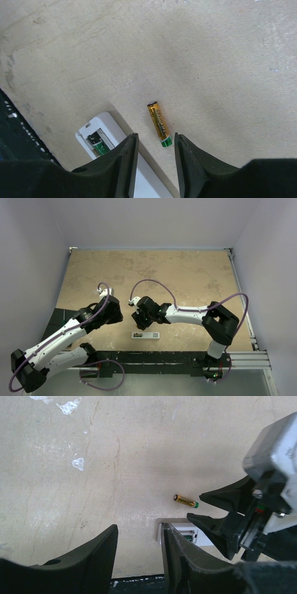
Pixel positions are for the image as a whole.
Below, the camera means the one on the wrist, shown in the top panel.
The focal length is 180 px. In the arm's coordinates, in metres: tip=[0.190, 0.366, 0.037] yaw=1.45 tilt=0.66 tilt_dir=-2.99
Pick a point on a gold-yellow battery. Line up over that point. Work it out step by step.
Gold-yellow battery: at (159, 124)
Going straight down, the gripper lands at: (160, 126)
Offset right in the image ≈ -0.001 m
Offset up in the image ≈ 0.002 m
Image right, in the arm's axes = (cos(yaw), sin(yaw)) = (cos(1.45), sin(1.45)) = (0.121, 0.993)
Image up, in the arm's axes = (-sin(yaw), cos(yaw)) = (-0.993, 0.121)
Move = offset right · image right + offset up · image up = -0.001 · (0.121, 0.993) + 0.002 · (-0.993, 0.121) = (-0.002, -0.001) m
Goal = tip + move = (0.190, 0.366) + (-0.002, -0.001) = (0.188, 0.365) m
Distance to move = √((-0.002)² + (-0.001)²) = 0.002 m
Already lined up (within 0.02 m)? 0.002 < 0.02, so yes
